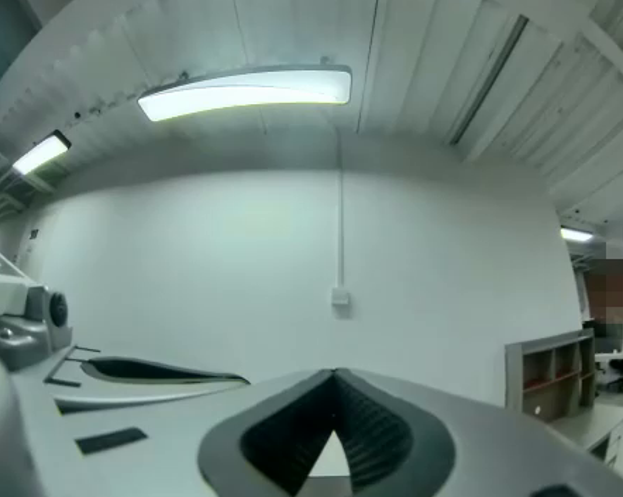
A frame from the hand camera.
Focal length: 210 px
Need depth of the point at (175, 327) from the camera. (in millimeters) 1094 mm
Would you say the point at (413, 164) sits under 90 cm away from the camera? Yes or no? no
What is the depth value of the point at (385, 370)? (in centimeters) 94.2 cm
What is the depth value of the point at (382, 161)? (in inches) 55.1 in
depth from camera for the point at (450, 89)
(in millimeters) 1052 mm
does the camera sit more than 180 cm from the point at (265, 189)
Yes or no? no
